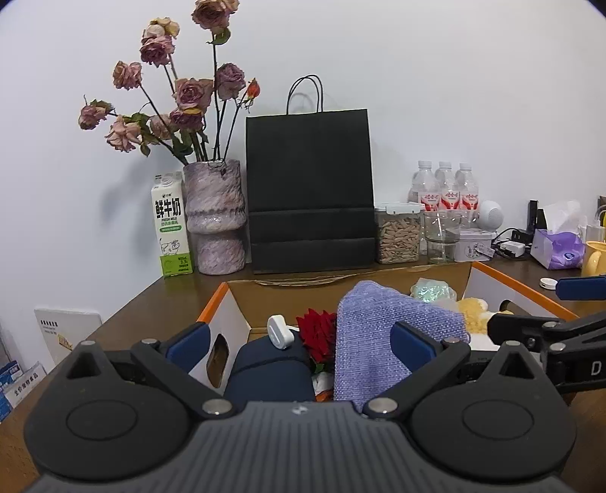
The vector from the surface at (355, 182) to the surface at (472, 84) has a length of 48.9 cm.
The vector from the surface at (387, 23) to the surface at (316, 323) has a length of 75.3 cm.
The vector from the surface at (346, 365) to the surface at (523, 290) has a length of 21.1 cm.
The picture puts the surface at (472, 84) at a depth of 56.4 cm.
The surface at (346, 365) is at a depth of 18.7 cm.
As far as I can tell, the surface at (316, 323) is 24.2 cm from the camera.
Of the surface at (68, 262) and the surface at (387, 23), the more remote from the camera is the surface at (68, 262).
